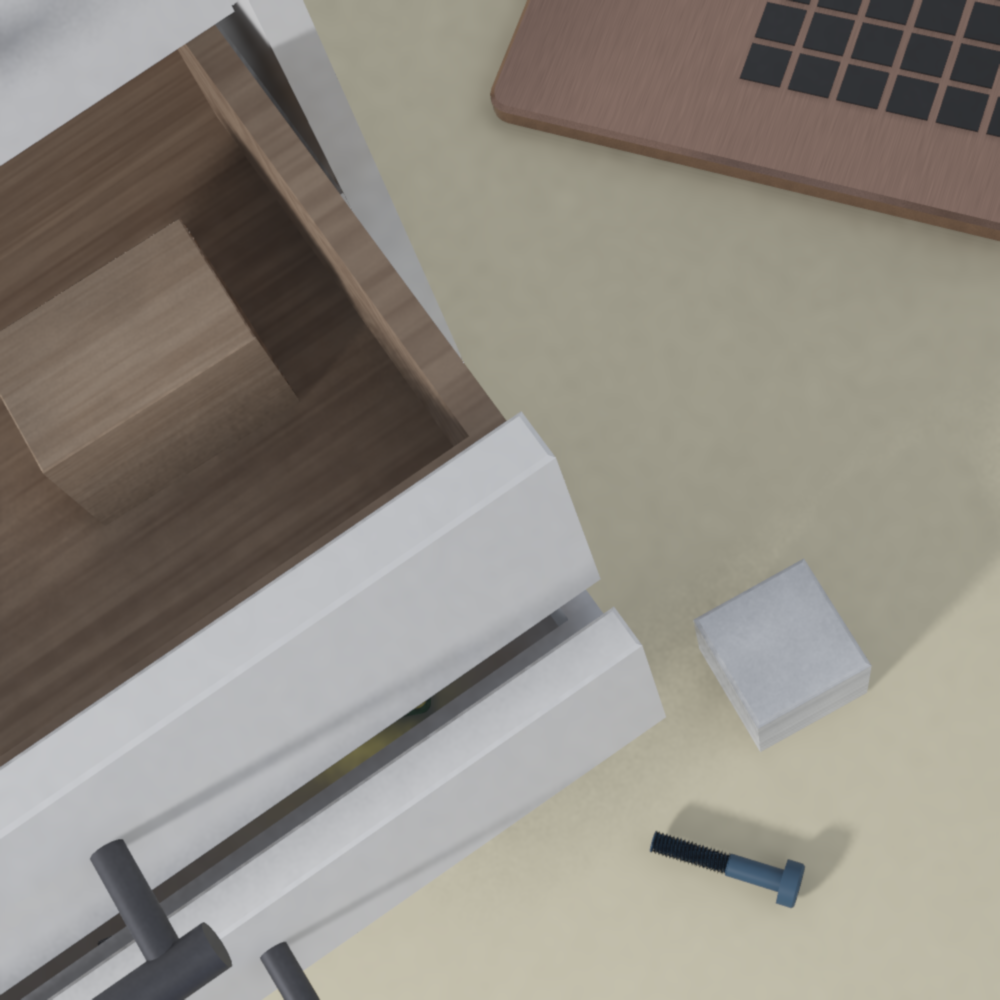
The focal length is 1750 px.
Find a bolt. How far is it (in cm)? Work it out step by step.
Position in the image: (735, 866)
Opposite edges: (651, 842), (800, 886)
Size in pixels = √((800 − 651)² + (886 − 842)²) = 155 px
Real size ≈ 5.1 cm
Distance = focal length × real size / size in pixels = 1750 × 5.1 / 155 = 57.6 cm
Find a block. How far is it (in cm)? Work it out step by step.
Position in the image: (138, 375)
Opposite edges: (27, 444), (240, 309)
Size in pixels = √((240 − 27)² + (444 − 309)²) = 252 px
Real size ≈ 5.8 cm
Distance = focal length × real size / size in pixels = 1750 × 5.8 / 252 = 40.3 cm
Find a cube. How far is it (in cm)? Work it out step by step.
Position in the image: (782, 654)
Opposite edges: (723, 687), (843, 621)
Size in pixels = √((843 − 723)² + (687 − 621)²) = 137 px
Real size ≈ 4.5 cm
Distance = focal length × real size / size in pixels = 1750 × 4.5 / 137 = 57.5 cm
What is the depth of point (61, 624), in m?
0.427
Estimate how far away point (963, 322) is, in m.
0.638
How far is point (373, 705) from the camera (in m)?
0.389
